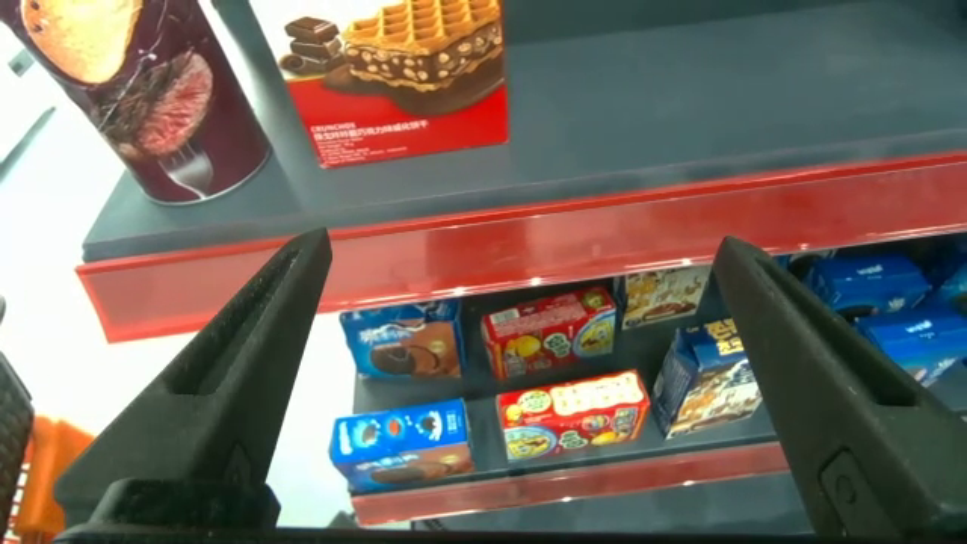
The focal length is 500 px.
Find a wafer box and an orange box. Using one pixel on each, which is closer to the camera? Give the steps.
Wafer box: pixel (390, 62), depth ≈ 19.3 cm
Orange box: pixel (568, 416), depth ≈ 44.8 cm
Compare the depths: 19.3 < 44.8
Closer: wafer box
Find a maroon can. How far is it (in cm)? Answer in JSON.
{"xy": [129, 52], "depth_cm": 17.2}
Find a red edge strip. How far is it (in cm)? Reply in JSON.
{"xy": [632, 476], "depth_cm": 49.3}
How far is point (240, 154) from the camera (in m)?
0.218
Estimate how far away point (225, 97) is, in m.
0.204
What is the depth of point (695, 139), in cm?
22.2
